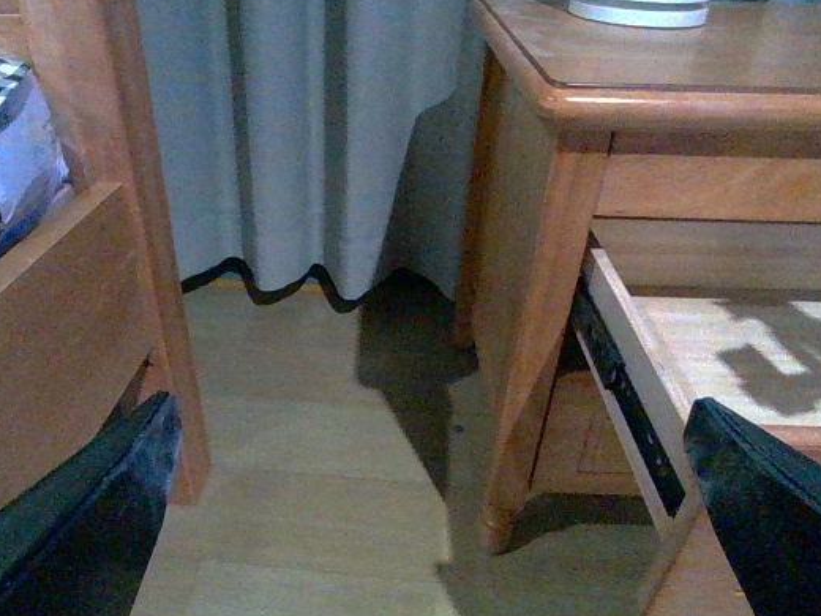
Which way, and how far, should the hand shift sideways to be centered on the drawer located at (780, 353)?
A. 11 in to the right B. 11 in to the left
A. 11 in to the right
How far past the fingertips, in the pointing direction, is the drawer located at (780, 353)?
A. 6 in B. 11 in
B. 11 in
